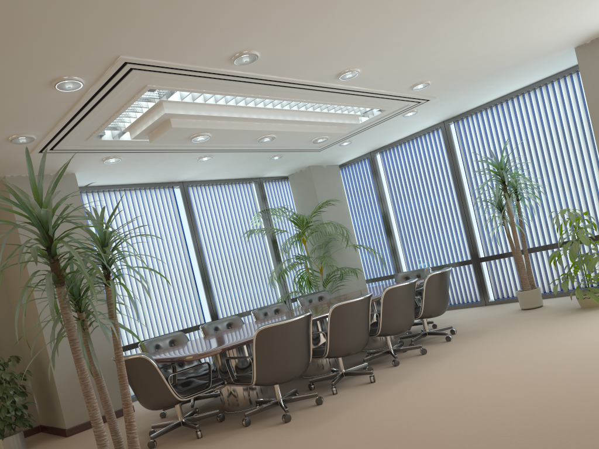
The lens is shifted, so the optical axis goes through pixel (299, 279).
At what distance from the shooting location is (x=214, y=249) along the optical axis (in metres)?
8.54

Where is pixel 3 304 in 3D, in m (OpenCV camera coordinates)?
(-3.70, 0.31, 6.44)

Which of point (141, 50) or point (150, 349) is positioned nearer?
point (141, 50)

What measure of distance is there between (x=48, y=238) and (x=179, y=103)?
291cm

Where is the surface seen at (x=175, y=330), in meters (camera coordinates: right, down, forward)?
(-1.88, 0.77, 7.82)

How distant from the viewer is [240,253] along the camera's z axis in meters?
8.94

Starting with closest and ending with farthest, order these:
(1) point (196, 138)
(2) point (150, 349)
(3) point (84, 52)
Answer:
1. (3) point (84, 52)
2. (1) point (196, 138)
3. (2) point (150, 349)

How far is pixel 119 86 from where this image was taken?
4.20 m

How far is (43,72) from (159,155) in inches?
109

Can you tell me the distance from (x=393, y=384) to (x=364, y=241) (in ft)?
18.0

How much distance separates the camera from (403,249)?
939cm

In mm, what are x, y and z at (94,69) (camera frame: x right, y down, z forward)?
(-1529, -1563, 3848)

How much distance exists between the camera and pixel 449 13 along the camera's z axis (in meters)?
4.32

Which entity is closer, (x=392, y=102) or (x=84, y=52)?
(x=84, y=52)

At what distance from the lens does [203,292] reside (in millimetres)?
8192

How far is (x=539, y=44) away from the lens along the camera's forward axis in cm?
562

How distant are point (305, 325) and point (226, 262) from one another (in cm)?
443

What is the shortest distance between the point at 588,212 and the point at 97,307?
6655mm

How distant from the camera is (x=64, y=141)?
5.15m

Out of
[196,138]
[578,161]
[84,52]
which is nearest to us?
[84,52]

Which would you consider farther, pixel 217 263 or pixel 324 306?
pixel 217 263

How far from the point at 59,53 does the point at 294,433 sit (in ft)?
10.5

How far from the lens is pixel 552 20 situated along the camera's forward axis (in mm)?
5012
